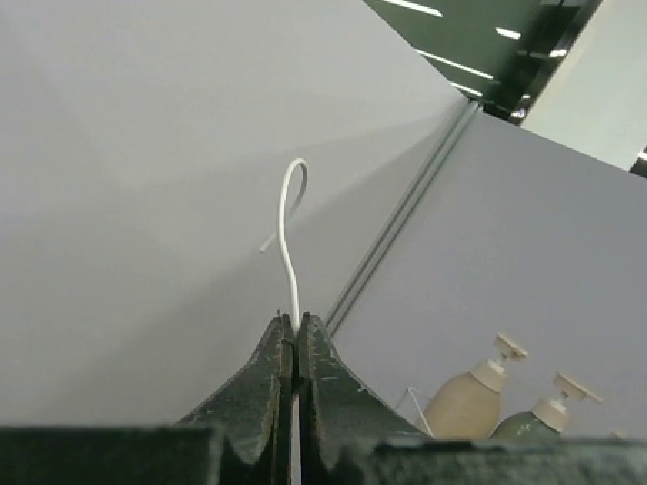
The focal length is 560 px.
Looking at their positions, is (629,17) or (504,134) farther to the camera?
(629,17)

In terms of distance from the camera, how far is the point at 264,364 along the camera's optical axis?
107mm

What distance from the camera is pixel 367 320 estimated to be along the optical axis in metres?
1.17

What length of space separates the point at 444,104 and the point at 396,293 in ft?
1.25

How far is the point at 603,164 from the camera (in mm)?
940

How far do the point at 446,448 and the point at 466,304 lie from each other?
1.04 m

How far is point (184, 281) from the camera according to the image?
0.93m

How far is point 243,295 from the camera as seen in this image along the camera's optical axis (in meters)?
1.03

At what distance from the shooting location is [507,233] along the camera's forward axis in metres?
1.02

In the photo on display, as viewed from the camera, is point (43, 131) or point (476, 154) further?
point (476, 154)

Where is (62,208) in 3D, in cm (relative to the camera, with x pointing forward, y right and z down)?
(75.0, -35.6, -4.6)

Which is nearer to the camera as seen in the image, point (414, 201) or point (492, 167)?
point (492, 167)

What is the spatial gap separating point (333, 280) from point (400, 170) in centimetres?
26.1

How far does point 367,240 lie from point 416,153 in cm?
20.0

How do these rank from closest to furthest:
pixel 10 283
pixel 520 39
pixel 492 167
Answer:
pixel 10 283 → pixel 492 167 → pixel 520 39

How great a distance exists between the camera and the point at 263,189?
940 mm

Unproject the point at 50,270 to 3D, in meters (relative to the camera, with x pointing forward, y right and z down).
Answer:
(0.781, -0.389, 0.040)

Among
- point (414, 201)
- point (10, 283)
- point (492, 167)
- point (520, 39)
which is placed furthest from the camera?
point (520, 39)

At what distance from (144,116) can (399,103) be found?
0.47 m

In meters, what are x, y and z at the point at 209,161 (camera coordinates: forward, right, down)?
(0.852, -0.175, -0.123)

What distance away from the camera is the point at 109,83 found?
27.97 inches

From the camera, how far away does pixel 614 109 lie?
1871mm

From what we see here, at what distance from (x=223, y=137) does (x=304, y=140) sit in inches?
6.08
